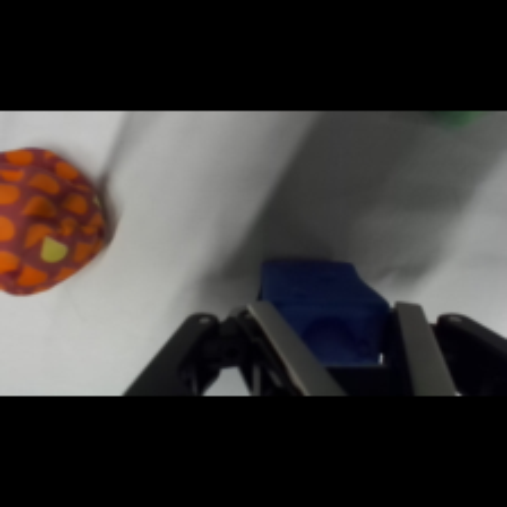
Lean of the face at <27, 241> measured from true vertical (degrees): 66
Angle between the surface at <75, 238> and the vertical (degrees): 9
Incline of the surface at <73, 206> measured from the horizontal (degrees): 76
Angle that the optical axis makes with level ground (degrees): 72
